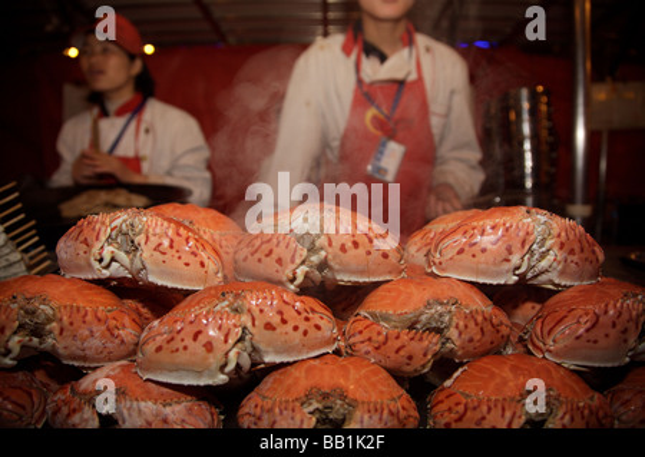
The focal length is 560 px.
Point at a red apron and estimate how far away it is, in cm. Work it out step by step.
Location: (394, 131)
Endpoints: (360, 36), (403, 239)
Size in pixels = sqrt((403 - 360)^2 + (239 - 36)^2) = 208 px
True size ≈ 56.5 cm
Distance = focal length * true size / size in pixels = 560 * 56.5 / 208 = 152.1 cm
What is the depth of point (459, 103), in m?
1.589
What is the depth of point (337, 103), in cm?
153.9
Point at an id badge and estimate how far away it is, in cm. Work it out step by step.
Location: (386, 159)
Endpoints: (379, 178), (394, 142)
Size in pixels = sqrt((394 - 379)^2 + (178 - 142)^2) = 39 px
True size ≈ 10.3 cm
Distance = focal length * true size / size in pixels = 560 * 10.3 / 39 = 147.9 cm
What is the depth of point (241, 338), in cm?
72.3
